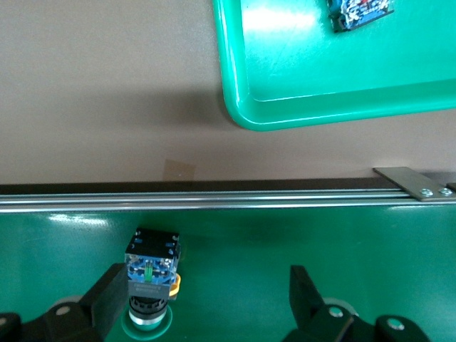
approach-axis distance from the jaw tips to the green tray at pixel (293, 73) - 84 mm
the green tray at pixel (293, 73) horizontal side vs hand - right
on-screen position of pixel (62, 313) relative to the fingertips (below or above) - below
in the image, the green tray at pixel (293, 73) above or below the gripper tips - above
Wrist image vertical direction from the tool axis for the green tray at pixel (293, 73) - up
